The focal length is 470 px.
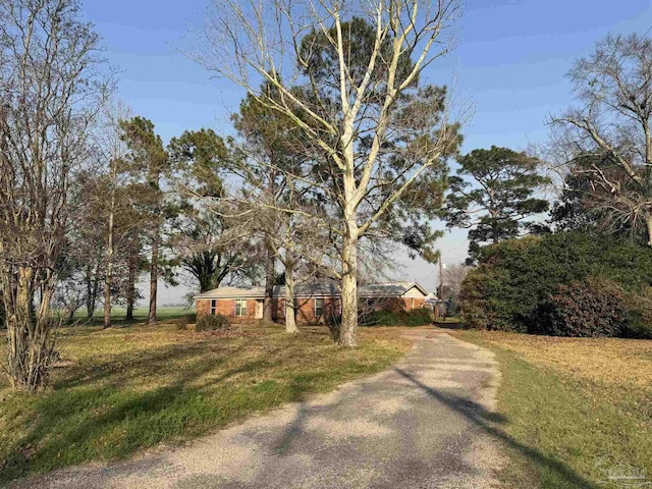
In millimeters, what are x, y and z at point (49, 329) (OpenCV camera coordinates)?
(-4349, 1338, 7406)

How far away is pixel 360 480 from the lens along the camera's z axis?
4.03m

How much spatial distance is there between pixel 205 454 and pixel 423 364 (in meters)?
7.65

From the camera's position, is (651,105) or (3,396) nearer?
(3,396)

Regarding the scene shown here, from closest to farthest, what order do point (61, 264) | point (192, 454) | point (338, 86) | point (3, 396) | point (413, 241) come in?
point (192, 454) < point (3, 396) < point (61, 264) < point (338, 86) < point (413, 241)

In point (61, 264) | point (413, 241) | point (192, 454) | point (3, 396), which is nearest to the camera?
point (192, 454)

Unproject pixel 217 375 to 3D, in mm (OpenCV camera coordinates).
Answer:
(-2158, 2603, 9367)

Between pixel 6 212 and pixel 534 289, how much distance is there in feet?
73.9

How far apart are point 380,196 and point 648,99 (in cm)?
1674

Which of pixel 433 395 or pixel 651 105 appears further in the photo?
pixel 651 105

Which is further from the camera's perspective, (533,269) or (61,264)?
(533,269)

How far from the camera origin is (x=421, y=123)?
15883 mm

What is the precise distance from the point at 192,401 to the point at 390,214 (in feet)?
50.8

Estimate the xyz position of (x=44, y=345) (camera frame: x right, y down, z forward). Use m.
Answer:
(-4.43, 1.59, 7.41)

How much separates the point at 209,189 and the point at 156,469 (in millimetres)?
16997

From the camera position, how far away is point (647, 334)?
65.1ft

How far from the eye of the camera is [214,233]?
94.8 ft

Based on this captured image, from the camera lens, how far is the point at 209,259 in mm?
39000

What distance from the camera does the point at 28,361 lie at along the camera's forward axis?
23.9 ft

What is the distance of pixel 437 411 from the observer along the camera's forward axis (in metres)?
6.55

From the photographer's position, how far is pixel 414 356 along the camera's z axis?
13.1 metres

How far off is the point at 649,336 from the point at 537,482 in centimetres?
1985

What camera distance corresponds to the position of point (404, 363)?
11.6 meters
